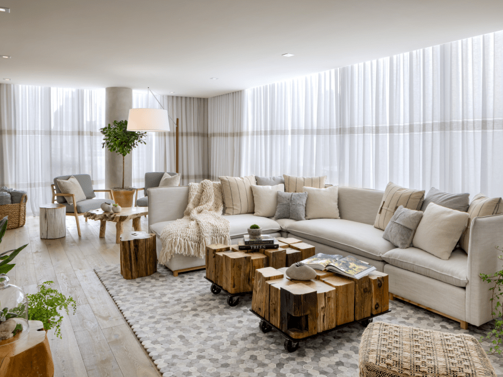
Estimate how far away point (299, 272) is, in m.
2.518
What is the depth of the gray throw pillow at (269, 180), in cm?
497.3
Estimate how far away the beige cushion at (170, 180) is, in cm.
612.9
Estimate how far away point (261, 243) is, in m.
3.305
